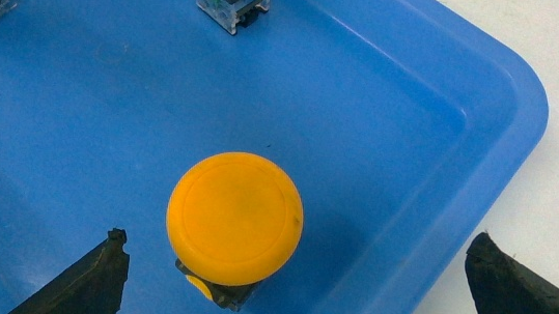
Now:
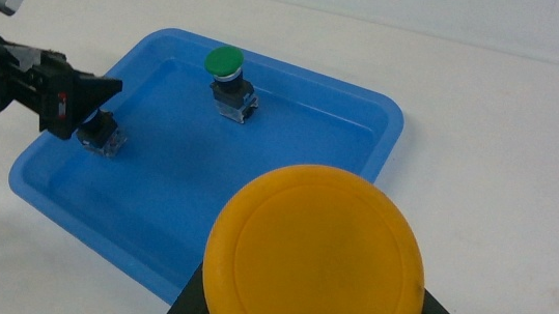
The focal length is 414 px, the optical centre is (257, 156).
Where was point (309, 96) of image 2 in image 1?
[367, 18]
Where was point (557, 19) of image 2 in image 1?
out of view
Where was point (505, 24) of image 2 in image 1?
out of view
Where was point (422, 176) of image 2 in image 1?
[540, 229]
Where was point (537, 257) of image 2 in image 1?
out of view
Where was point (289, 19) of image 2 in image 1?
out of view
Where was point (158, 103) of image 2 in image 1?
out of view
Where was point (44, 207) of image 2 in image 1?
out of view
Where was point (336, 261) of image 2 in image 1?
moved
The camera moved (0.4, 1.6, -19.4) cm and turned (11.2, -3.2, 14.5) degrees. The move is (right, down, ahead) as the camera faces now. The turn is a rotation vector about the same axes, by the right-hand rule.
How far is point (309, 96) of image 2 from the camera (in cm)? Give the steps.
Match in image 1: (367, 18)
Lens distortion: small
Corrected for the turn = (367, 18) rotated by (-11.2, 3.2, -14.5) degrees = (359, 77)
Disparity in x = 359 - 309 = 50 px
Pixels from centre = 359 - 257 = 102 px
Depth = (focal length · move right - pixels from centre · move ahead) / disparity = (414 · 0.4 - 102 · (-19.4)) / 50 = (165.6 - (-1978.8)) / 50 = 2144.4 / 50 = 42.9 cm
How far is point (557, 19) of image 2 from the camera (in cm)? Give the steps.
Match in image 1: out of view, so can't triangulate
Depth ≈ 42.0 cm
